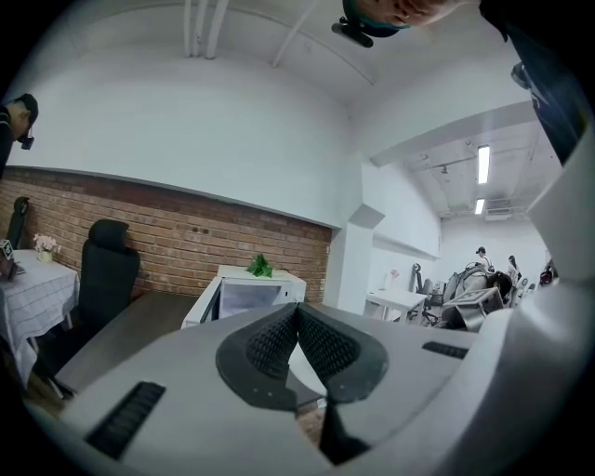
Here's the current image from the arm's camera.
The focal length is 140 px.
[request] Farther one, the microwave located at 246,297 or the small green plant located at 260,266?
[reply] The microwave is the farther one.
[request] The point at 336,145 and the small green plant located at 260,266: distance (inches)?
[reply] ~52.8 in
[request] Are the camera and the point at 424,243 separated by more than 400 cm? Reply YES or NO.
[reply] NO
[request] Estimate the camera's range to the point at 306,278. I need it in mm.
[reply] Close to 1161 mm.
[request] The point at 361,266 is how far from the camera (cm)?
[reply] Its depth is about 123.3 cm.
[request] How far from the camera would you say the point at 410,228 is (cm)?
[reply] 212.2 cm.
